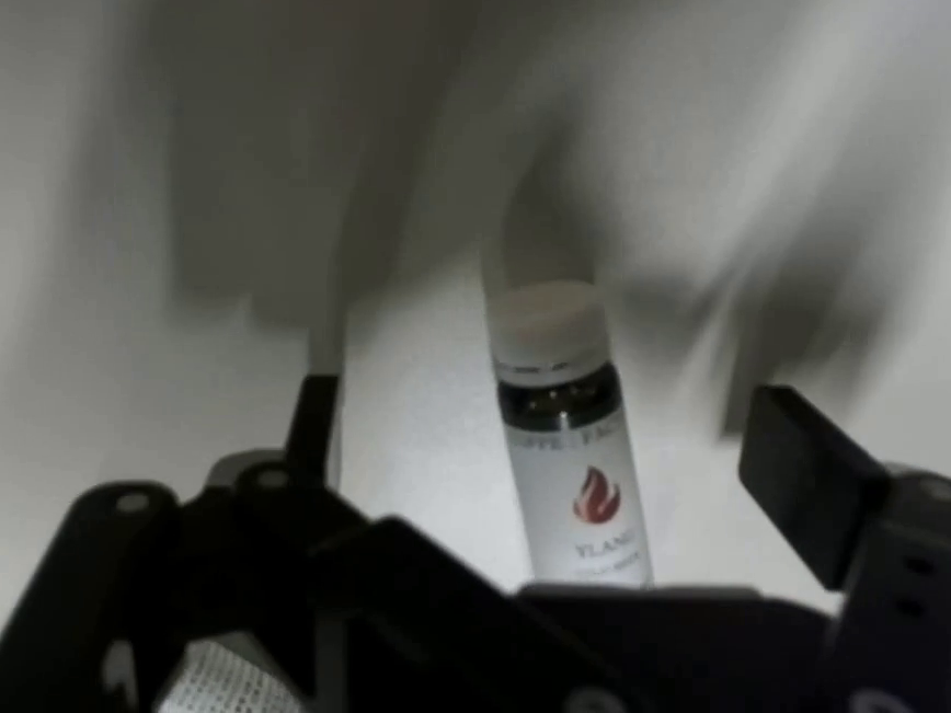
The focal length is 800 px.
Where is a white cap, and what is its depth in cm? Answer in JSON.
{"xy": [548, 328], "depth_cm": 14.6}
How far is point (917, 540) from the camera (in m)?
0.097
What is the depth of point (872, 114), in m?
0.151
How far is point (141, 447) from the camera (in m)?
0.178
